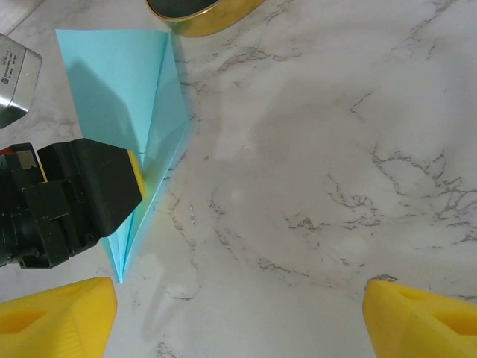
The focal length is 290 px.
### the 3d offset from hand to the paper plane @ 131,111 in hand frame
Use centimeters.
Left 8.7cm / up 2.6cm / forward 16.3cm.

